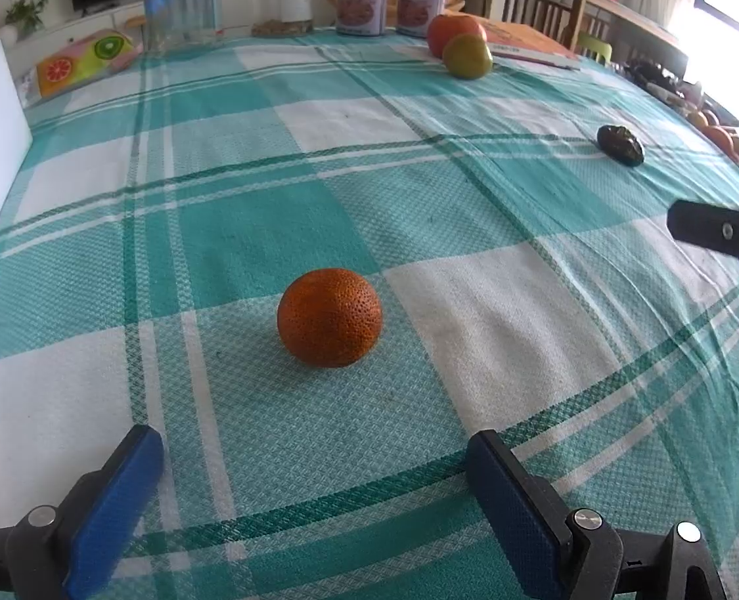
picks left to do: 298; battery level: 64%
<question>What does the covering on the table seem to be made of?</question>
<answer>It seems to be made of woven fabric.</answer>
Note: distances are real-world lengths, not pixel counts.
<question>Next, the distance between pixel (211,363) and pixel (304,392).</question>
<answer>1.3 in</answer>
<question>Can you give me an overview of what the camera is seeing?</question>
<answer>A gripper is held over a table covered with a green and white checked cloth, with a small round orange-brown fruit just ahead of it. Further back are more fruit, a colourful packet and some containers, and a dark wrinkled object lies off to the right. A bright window and some furniture are visible in the background.</answer>
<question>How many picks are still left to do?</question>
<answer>There are 298 picks left to do.</answer>
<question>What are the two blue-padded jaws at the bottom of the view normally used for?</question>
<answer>Gripping and picking up objects</answer>
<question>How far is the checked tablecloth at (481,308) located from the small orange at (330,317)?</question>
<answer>2.7 in</answer>
